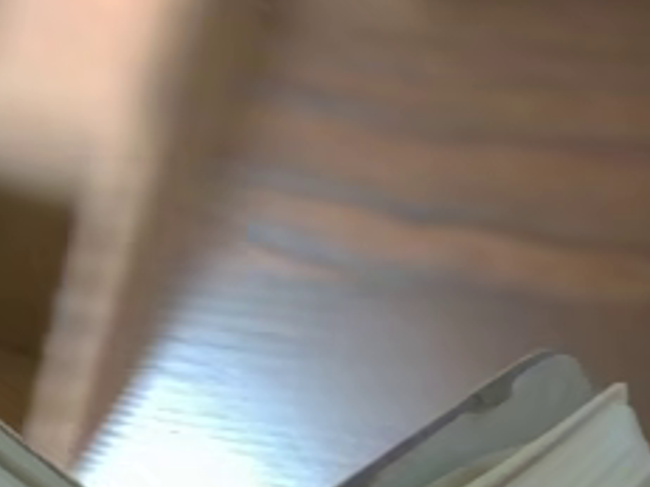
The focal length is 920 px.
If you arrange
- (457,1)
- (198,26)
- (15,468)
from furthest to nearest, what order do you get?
(457,1) > (198,26) > (15,468)

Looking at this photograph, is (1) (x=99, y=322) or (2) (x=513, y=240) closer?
(1) (x=99, y=322)

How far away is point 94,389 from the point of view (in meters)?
0.199

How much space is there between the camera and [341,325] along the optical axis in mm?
290

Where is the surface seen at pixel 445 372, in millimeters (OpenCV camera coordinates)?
(38, 41, 292)

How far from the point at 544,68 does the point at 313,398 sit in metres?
0.122

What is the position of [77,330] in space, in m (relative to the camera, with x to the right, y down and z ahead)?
(-0.052, 0.018, 0.187)

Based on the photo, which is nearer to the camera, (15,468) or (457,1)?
(15,468)

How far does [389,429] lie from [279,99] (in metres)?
0.110

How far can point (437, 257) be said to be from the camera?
0.935 ft

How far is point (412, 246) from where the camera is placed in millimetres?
285

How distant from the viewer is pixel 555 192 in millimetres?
280

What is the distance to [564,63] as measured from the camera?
0.273m

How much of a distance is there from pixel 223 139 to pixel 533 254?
0.100 m

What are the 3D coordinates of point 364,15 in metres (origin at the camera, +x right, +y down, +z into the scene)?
(0.011, -0.066, 0.272)

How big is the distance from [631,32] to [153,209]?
0.152 metres

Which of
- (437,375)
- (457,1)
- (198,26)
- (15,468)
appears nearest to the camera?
(15,468)

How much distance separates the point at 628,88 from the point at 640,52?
0.034ft

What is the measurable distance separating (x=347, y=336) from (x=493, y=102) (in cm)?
8.3

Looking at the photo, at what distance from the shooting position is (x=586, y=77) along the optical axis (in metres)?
0.274

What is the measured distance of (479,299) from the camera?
28.7 centimetres

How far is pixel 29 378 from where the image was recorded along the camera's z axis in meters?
0.286

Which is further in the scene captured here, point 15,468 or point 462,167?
point 462,167
